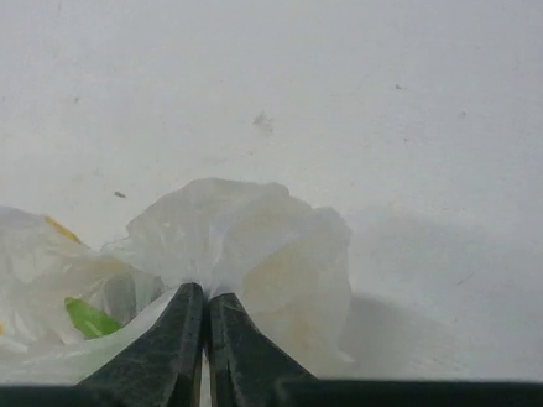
The bag at x=240, y=233 is how far from the camera? Report lengths in m. Leave out the unit. Answer: 0.175
The spot at pixel x=226, y=322 is how far from the camera? Report lengths in m. Leave out the unit. Answer: 0.111
The spot at pixel x=0, y=166 is how far from the camera? Report lengths in m. Leave out the unit. Answer: 0.491
The spot at pixel x=297, y=187 is how far from the camera? Report lengths in m. Leave out the unit. Answer: 0.388
The spot at pixel x=58, y=369 is how far from the camera? Report lengths in m. Leave out the unit. Answer: 0.155
The spot at pixel x=382, y=8 is how far from the camera? Report lengths in m. Leave out the unit. Answer: 0.430
How far does the spot at pixel x=243, y=95 lie from the point of view of this shot? Report lengths in m. Leave out the unit. Answer: 0.436
